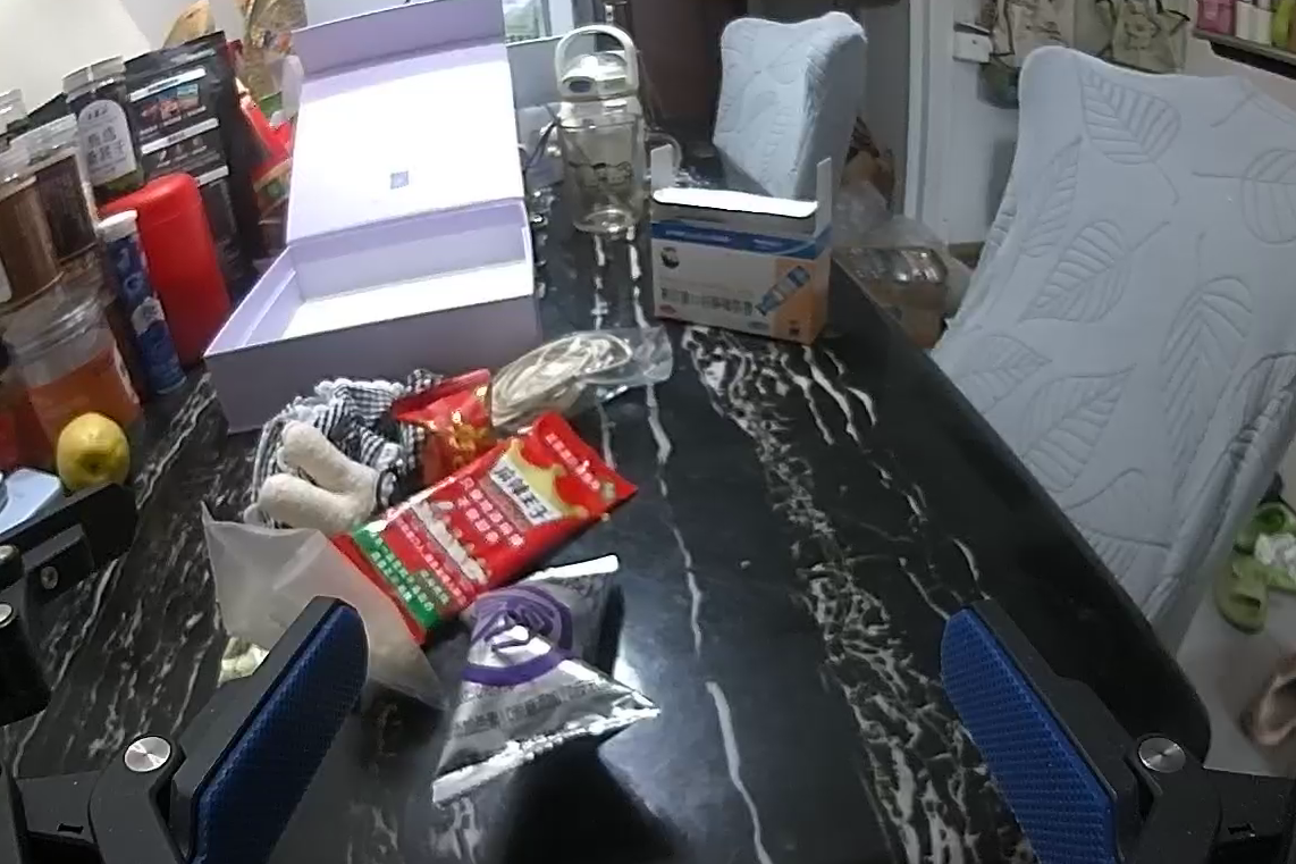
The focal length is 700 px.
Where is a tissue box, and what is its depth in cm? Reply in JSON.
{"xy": [745, 282], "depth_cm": 45.1}
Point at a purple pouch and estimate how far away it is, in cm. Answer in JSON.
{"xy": [535, 679], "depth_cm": 18.6}
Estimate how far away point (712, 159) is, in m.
0.92
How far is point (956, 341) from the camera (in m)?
0.69
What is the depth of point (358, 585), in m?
0.21
